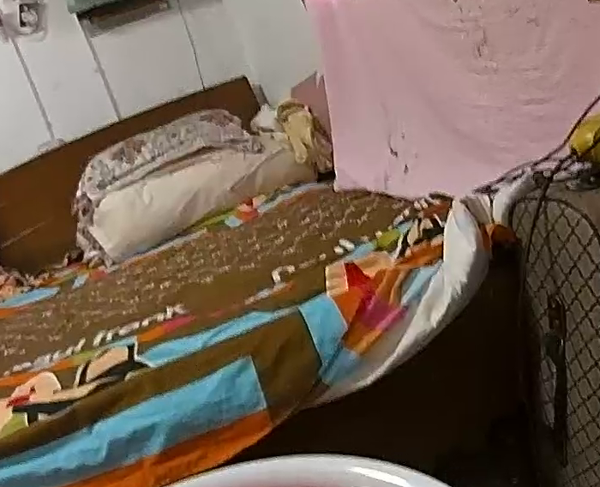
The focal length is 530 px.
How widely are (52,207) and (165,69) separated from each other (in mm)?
878

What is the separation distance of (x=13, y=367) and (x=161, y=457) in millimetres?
646

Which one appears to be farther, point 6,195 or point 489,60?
point 6,195

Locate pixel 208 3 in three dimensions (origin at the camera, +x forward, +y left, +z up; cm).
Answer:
(250.0, 38.9, 124.6)

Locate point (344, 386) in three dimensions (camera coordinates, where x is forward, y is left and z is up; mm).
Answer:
(571, -52, -155)

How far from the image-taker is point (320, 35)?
165.0 cm

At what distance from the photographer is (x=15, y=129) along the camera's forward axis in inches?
89.83

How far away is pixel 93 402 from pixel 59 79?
222.8cm

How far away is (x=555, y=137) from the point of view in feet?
3.055

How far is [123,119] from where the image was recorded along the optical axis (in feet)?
7.783

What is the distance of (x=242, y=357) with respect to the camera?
1.939 ft

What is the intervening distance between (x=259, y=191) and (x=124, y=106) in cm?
93.7

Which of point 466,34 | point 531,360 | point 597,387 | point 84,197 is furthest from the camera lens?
point 84,197

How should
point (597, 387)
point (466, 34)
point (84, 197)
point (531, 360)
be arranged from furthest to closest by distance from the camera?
point (84, 197) > point (466, 34) > point (531, 360) > point (597, 387)

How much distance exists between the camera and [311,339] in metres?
0.596

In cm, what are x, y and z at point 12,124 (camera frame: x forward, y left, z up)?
(227.6, 135.0, 64.4)

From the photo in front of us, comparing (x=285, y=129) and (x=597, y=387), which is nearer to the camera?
(x=597, y=387)

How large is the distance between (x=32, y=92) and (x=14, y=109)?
0.123m

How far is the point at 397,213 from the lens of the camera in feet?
3.894

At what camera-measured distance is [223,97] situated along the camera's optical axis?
250.0 centimetres

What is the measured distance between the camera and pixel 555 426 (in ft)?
1.995

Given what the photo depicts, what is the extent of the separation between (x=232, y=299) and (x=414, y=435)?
463 millimetres

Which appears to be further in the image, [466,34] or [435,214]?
[466,34]
